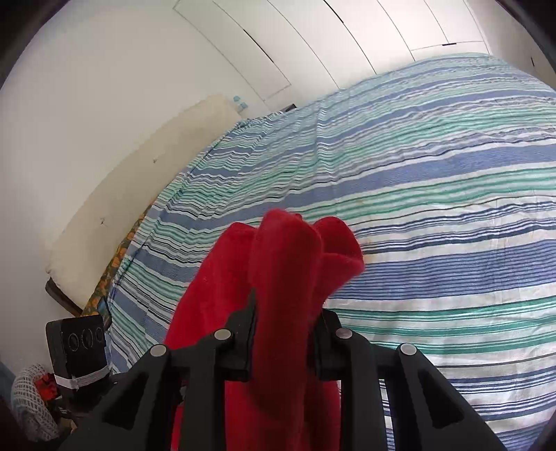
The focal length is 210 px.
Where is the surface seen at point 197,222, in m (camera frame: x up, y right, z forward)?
(0.063, -0.303, 0.748)

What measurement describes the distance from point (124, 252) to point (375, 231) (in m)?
0.928

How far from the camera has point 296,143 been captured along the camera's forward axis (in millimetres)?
748

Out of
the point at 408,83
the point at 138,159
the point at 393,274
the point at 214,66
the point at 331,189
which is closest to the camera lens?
the point at 393,274

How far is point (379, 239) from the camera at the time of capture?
0.280 meters

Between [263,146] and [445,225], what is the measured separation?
2.973 ft

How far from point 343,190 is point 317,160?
0.655 feet

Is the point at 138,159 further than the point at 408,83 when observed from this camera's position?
Yes

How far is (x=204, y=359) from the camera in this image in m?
0.062

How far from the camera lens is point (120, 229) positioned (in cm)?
78.8

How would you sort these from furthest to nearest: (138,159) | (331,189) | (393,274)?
1. (138,159)
2. (331,189)
3. (393,274)

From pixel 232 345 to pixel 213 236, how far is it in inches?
23.29

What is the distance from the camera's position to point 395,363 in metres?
0.063

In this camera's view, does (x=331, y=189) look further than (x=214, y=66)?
No

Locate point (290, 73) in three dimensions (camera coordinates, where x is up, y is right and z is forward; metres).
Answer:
(1.512, 0.100, 1.500)

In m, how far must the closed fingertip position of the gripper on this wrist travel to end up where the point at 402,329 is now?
0.153

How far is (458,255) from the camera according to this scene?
183 mm

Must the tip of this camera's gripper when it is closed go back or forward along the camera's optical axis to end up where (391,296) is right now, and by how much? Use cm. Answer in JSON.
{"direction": "forward", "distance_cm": 8.9}

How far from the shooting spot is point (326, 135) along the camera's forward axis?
0.638 metres

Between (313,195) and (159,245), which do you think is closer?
(313,195)

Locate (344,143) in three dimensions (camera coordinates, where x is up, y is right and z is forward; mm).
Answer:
(267, 181, 529)

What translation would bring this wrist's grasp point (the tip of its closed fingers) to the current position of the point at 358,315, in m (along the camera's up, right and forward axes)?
(-0.054, 0.093, 0.102)

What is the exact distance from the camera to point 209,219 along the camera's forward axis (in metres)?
0.732

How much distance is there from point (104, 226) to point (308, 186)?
0.906 meters

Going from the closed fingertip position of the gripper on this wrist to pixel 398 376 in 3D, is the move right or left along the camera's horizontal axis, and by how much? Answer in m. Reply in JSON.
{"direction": "right", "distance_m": 0.043}

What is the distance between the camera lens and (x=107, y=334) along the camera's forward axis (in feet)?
1.807

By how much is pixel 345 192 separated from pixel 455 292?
27.9cm
